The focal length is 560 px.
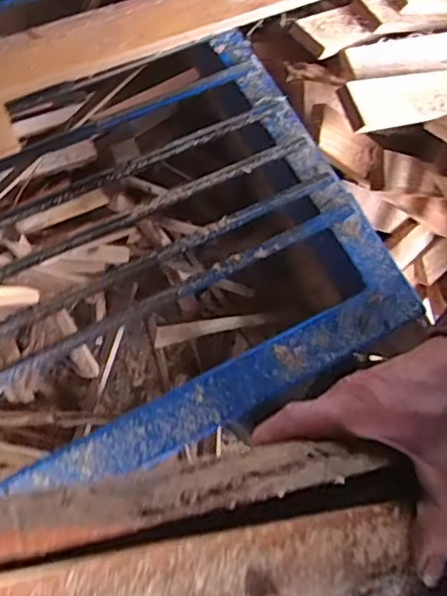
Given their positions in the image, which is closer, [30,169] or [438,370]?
[438,370]

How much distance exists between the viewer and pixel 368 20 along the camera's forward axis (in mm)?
693

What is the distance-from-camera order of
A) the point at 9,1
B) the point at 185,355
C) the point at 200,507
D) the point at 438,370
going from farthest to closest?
the point at 185,355, the point at 9,1, the point at 438,370, the point at 200,507

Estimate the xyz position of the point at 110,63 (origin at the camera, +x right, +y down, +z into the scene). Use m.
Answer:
(-0.114, -0.238, 0.528)

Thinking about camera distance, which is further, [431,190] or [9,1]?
[431,190]

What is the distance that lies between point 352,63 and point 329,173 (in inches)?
8.21

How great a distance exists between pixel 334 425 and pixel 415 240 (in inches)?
29.90

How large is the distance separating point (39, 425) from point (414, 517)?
99.9 cm

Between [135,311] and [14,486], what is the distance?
90.0 centimetres

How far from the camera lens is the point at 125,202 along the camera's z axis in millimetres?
963

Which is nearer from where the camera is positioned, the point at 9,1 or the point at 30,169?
the point at 9,1

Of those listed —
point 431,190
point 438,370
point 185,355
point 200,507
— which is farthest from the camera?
point 185,355

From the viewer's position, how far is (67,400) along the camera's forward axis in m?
1.28

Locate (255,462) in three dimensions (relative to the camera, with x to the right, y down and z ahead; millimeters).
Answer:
(13, 78, 340)

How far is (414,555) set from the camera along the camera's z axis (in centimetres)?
36.9

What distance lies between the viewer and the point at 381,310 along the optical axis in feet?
1.80

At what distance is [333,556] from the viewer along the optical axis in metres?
0.34

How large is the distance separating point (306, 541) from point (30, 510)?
13.9 centimetres

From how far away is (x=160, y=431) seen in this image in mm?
494

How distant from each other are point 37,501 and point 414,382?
0.731ft

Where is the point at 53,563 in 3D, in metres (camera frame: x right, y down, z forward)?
(-0.070, 0.099, 0.257)

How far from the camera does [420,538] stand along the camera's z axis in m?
0.37

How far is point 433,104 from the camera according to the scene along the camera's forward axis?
2.164ft
